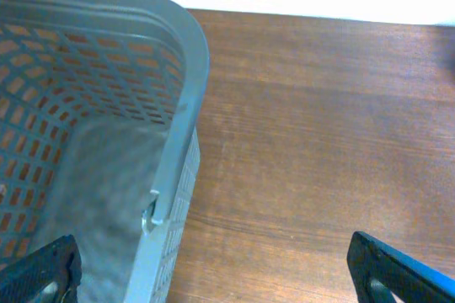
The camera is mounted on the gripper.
Distance from the end of the fingers to the basket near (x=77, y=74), please. I need it in centimeters. Round it.
34
